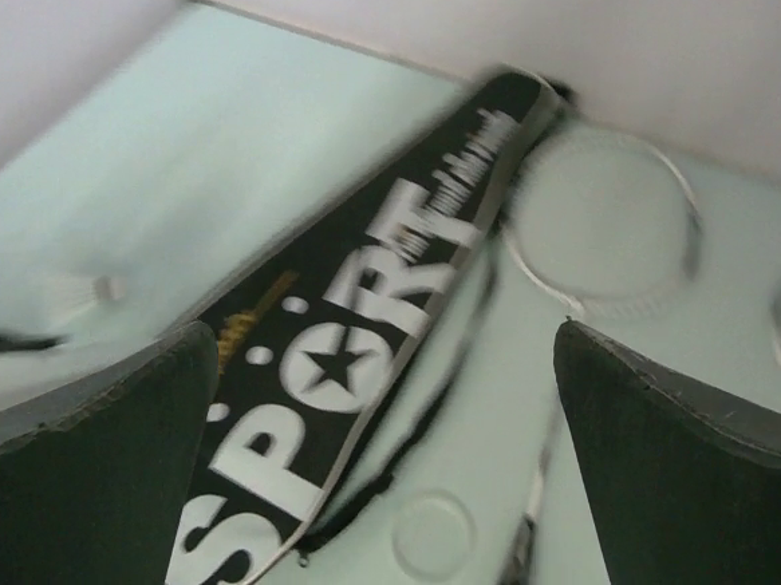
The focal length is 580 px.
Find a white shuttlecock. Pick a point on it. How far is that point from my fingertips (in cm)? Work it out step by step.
Where the fingertips would meet: at (381, 334), depth ≈ 14.9 cm
White shuttlecock: at (77, 293), depth ≈ 59.8 cm
Ahead = object depth - fingertip depth = 59.8 - 14.9 = 44.9 cm
Right of the fingertips ≈ -31.9 cm
Down from the fingertips ≈ 1.2 cm
Total distance = √(ahead² + right² + down²) = √(44.9² + (-31.9)² + 1.2²) = 55.1 cm
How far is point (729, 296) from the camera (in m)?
0.56
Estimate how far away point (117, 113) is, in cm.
77.7
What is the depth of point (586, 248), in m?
0.60
